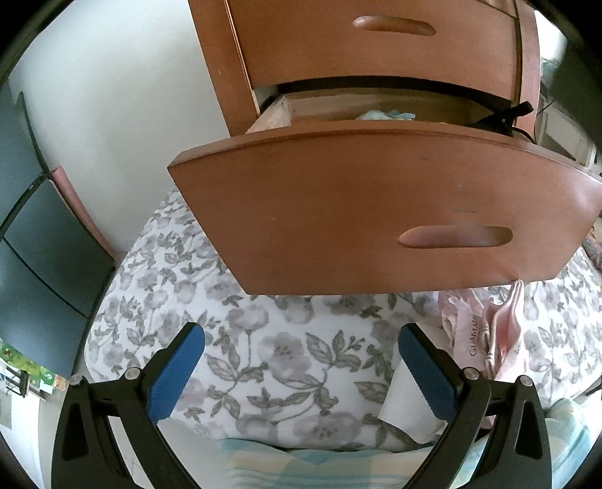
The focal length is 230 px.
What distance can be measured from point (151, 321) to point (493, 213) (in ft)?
1.678

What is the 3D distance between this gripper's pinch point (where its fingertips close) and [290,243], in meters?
0.054

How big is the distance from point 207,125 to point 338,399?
0.817m

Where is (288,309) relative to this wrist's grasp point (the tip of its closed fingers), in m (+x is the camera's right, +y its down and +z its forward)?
(-0.017, 0.042, 0.210)

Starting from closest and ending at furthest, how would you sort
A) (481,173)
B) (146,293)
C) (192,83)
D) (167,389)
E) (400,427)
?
(167,389) → (481,173) → (400,427) → (146,293) → (192,83)

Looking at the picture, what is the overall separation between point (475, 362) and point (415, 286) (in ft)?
0.328

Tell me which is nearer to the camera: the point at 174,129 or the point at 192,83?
the point at 192,83

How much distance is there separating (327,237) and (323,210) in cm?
2.3

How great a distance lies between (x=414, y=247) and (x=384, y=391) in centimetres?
19.9

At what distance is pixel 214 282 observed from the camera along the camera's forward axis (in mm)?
399

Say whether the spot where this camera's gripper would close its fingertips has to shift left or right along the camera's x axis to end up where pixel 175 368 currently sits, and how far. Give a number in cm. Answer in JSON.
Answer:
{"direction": "left", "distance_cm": 4.9}

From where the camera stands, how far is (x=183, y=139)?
0.677 metres

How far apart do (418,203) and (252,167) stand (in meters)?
0.096

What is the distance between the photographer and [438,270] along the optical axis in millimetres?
165

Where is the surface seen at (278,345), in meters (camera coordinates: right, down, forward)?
(-0.030, 0.123, 0.308)

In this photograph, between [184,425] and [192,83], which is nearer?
[184,425]

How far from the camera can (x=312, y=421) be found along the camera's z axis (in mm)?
231

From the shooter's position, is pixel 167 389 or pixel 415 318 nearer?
pixel 167 389

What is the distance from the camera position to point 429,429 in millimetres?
161

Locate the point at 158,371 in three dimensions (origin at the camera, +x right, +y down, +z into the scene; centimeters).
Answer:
(-5.1, 4.1, 6.5)

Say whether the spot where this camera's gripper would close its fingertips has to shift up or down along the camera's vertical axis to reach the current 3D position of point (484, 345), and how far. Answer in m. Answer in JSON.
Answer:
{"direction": "down", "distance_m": 0.046}

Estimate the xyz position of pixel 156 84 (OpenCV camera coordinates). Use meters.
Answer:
(-0.482, -0.583, 0.490)

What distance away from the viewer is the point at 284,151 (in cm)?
10.5

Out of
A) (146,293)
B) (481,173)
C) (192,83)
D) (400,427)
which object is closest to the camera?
(481,173)

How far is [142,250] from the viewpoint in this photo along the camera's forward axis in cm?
51.2

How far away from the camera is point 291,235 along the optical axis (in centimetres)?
15.2

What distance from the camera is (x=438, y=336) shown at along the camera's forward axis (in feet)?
0.703
